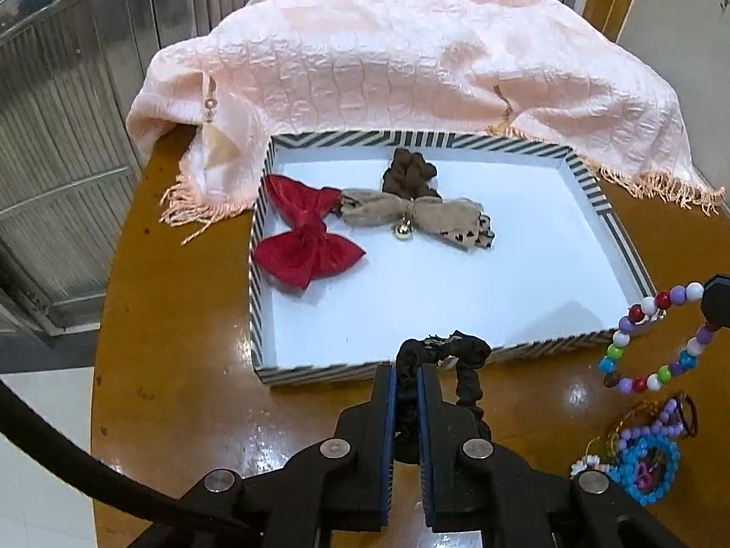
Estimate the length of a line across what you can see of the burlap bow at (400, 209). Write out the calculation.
Physical size ≈ 13.3 cm
Opposite edges: (341, 198), (490, 228)
Size in the image = √((490 − 341)² + (228 − 198)²) = 152 px
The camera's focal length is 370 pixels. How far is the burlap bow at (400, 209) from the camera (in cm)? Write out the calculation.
Depth = focal length × physical size / size in the image = 370 × 13.3 / 152 = 32.4 cm
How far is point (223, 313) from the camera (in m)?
0.260
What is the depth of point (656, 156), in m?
0.440
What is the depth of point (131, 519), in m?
0.160
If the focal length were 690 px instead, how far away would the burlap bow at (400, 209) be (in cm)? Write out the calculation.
Depth = focal length × physical size / size in the image = 690 × 13.3 / 152 = 60.4 cm
